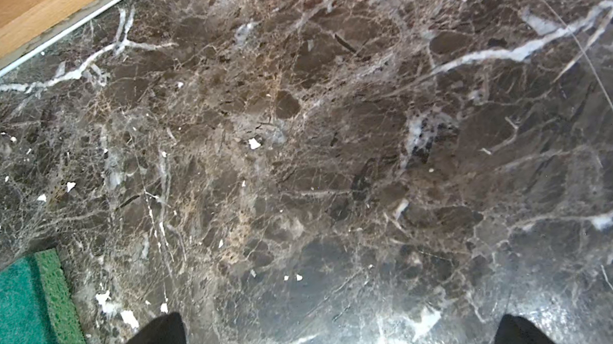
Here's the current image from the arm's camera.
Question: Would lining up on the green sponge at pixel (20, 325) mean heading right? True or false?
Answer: false

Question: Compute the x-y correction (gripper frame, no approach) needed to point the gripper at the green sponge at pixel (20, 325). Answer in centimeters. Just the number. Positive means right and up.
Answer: -21.1, -11.9

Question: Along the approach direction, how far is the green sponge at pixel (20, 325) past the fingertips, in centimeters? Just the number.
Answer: 8.8

